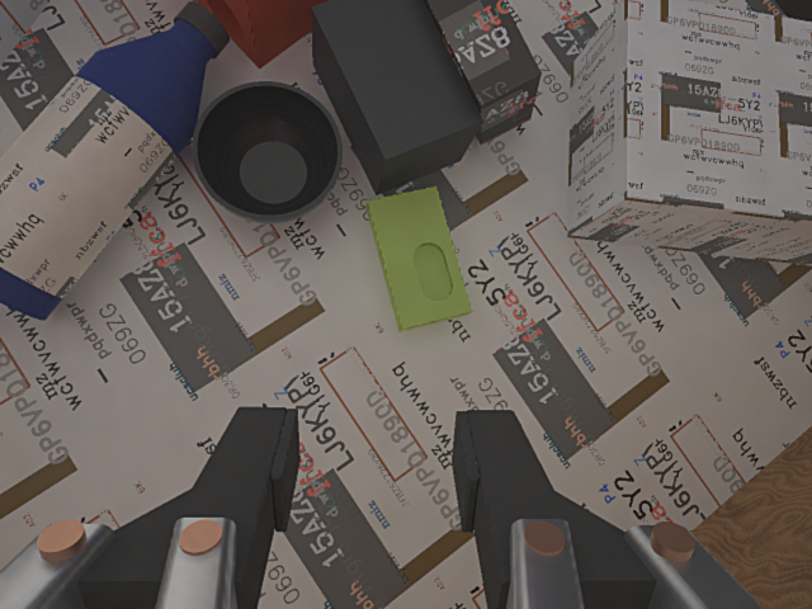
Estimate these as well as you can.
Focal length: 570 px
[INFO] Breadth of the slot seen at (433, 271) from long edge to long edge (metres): 0.021
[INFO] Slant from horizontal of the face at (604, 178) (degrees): 90
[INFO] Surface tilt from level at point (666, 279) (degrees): 0
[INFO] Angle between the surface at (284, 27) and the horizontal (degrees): 90
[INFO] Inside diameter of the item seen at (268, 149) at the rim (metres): 0.080
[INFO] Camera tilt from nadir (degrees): 13
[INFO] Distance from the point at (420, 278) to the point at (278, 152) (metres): 0.123
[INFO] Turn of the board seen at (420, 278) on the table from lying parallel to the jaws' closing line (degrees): 74
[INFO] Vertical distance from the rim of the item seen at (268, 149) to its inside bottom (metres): 0.034
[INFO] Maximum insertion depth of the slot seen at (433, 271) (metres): 0.006
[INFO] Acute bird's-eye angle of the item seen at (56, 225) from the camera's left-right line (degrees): 58
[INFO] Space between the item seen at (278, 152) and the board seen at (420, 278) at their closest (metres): 0.024
